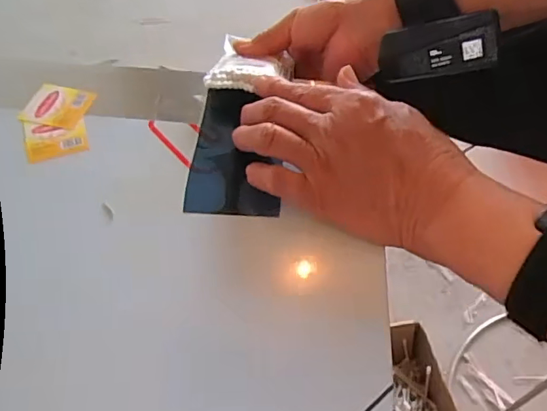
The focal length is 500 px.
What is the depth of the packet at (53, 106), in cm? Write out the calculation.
Endpoints: (19, 119), (96, 95)
Real span ≈ 5.8 cm
Span in the image = sqrt((96 - 19)^2 + (119 - 95)^2) = 81 px
Distance = focal length * real span / span in the image = 500 * 5.8 / 81 = 35.8 cm
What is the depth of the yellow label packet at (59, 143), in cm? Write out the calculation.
Endpoints: (24, 142), (86, 132)
Real span ≈ 4.3 cm
Span in the image = sqrt((86 - 24)^2 + (142 - 132)^2) = 63 px
Distance = focal length * real span / span in the image = 500 * 4.3 / 63 = 34.1 cm
